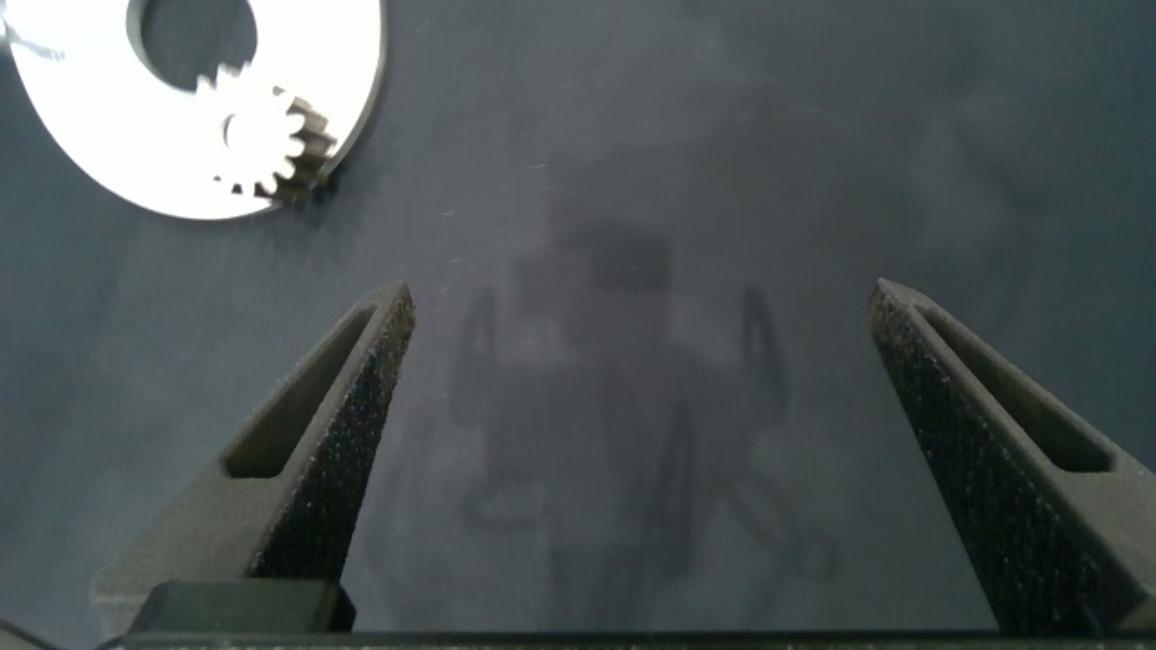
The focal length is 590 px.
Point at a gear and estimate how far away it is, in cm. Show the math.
Pixel: (275, 143)
Edges: (226, 189), (284, 91)
Size in pixels = sqrt((284 - 226)**2 + (189 - 91)**2) = 114 px
Real size ~ 4.0 cm
Distance = focal length * real size / size in pixels = 590 * 4.0 / 114 = 20.7 cm
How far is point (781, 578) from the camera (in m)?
0.246
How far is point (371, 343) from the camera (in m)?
0.104
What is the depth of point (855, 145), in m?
0.223
